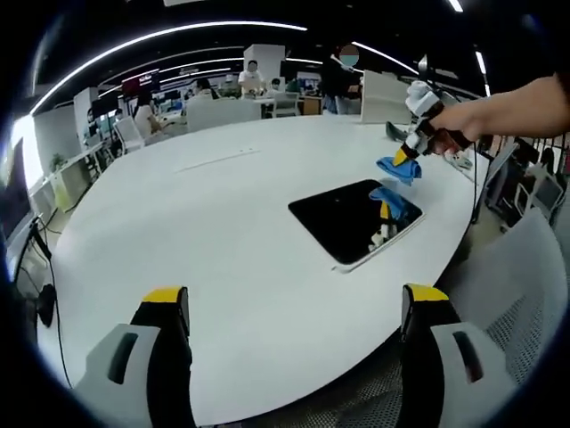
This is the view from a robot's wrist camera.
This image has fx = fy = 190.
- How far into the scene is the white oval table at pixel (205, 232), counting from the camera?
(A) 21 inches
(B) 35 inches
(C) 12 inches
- (C)
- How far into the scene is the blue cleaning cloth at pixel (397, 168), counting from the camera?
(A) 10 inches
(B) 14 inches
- (B)
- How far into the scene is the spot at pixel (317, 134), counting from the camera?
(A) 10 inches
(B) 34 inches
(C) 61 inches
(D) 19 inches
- (B)
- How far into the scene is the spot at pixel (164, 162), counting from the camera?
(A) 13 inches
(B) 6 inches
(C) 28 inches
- (C)
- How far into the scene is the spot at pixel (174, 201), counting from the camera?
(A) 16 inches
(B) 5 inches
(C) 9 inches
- (A)
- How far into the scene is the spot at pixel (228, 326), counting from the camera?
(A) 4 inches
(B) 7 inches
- (B)
